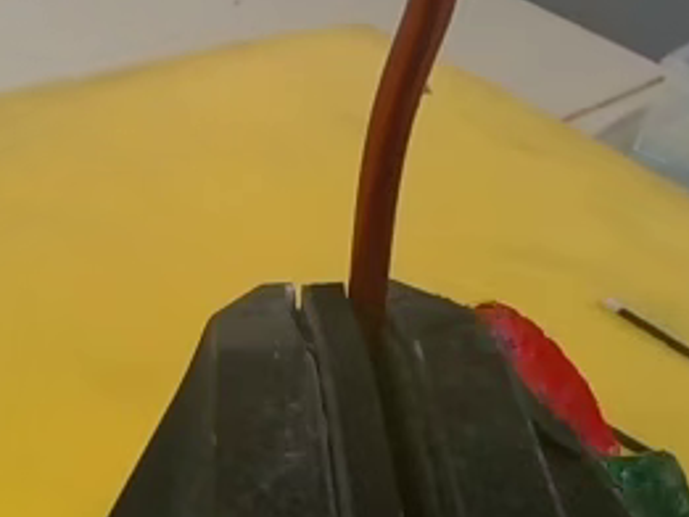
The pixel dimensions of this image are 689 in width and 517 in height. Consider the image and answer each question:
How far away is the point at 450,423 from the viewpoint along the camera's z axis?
0.225ft

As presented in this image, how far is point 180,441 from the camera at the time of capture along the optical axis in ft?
0.22

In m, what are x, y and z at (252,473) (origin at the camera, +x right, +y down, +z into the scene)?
(-0.006, 0.013, 0.064)

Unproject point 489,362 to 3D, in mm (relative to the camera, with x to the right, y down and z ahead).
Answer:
(10, 7, 75)

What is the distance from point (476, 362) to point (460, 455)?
0.01 meters

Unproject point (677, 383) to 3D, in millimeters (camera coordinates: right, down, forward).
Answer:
(112, 43, 367)

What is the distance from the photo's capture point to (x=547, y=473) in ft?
0.22

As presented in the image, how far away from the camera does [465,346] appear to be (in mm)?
76

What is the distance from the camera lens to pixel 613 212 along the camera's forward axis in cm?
47.9

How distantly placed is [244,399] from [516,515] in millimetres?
19

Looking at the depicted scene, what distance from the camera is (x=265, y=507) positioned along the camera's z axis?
0.06m

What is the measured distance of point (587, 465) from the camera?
0.07 m

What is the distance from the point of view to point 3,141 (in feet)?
1.21

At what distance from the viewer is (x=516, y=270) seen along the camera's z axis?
40.0 centimetres
